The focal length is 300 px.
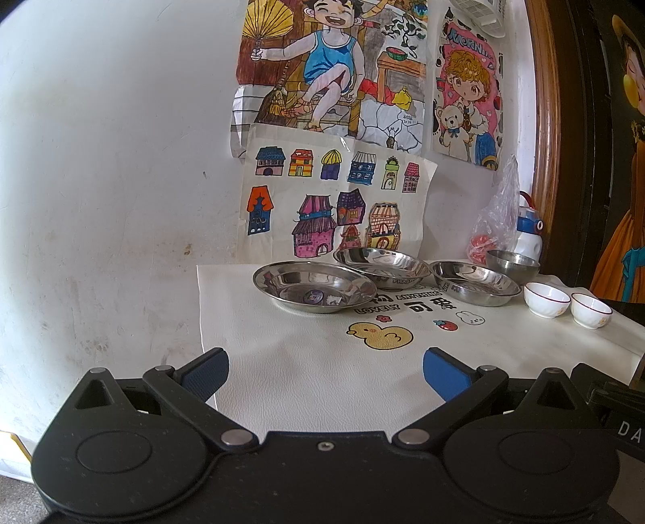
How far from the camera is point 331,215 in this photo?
0.524m

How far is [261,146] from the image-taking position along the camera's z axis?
1.444 feet

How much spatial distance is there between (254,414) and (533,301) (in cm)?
42.4

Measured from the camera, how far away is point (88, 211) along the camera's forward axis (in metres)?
0.360

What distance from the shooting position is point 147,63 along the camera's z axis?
1.033 ft

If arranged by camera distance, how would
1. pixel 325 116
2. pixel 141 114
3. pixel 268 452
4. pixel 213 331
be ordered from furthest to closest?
pixel 325 116, pixel 141 114, pixel 213 331, pixel 268 452

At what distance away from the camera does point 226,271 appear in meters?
0.449

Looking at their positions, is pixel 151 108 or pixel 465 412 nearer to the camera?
pixel 465 412

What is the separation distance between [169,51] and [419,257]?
2.068 ft

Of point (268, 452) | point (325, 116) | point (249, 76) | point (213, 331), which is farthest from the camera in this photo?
point (325, 116)

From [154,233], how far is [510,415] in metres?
0.490

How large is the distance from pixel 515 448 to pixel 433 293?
0.426 metres

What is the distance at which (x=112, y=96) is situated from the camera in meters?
0.312

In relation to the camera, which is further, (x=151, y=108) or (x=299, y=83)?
(x=299, y=83)

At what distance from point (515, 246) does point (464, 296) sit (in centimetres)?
30.9

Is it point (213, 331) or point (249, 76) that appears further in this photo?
point (249, 76)

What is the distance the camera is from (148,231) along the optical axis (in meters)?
0.414

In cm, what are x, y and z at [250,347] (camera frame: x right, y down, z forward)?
(-7.0, 6.5, 27.1)

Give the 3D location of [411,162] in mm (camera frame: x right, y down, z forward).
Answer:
(172, -231, 553)

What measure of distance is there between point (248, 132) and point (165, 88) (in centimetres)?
16.0

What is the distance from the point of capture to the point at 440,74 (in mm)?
509

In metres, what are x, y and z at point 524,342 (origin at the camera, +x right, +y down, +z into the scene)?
(0.248, 0.080, 0.310)

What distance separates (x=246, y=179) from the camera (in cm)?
44.9
